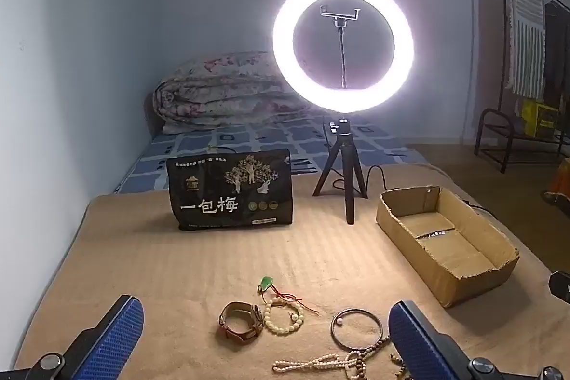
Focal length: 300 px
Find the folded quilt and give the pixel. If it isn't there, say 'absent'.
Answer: x=223, y=92
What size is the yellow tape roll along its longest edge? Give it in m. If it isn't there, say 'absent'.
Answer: absent
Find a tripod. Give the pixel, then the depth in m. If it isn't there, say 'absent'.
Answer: x=348, y=160, 0.562 m
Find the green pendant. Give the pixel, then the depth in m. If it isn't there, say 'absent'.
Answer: x=265, y=281, 0.447 m
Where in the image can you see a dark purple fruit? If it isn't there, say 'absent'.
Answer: absent
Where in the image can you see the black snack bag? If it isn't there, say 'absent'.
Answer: x=231, y=190
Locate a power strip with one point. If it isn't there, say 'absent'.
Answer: absent
